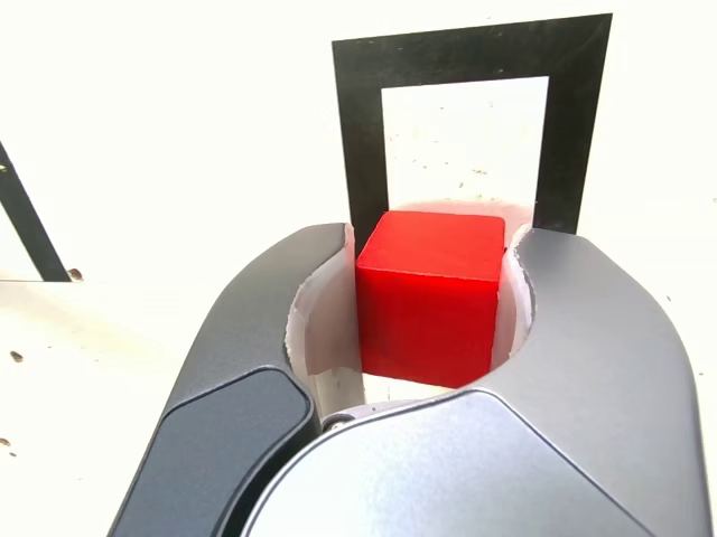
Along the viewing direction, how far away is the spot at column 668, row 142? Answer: Approximately 16.3 cm
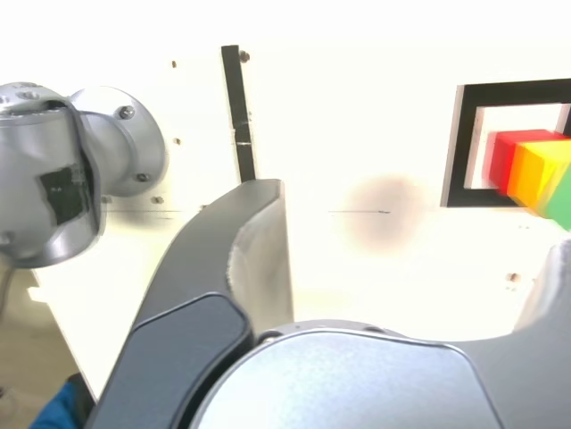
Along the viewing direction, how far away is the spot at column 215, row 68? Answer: Approximately 29.1 cm
